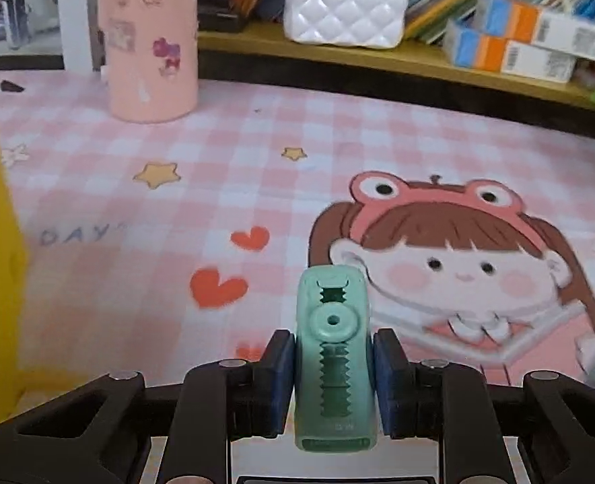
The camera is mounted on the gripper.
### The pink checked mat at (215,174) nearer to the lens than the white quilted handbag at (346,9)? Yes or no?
yes

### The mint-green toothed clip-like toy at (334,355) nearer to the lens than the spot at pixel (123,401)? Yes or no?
no

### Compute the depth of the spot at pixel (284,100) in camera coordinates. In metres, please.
About 0.481 m.

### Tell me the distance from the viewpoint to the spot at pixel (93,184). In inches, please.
I'd say 14.0 in.

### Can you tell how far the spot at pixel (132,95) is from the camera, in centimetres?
The depth is 41.2 cm.

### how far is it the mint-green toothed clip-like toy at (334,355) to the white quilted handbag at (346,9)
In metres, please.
~0.432 m

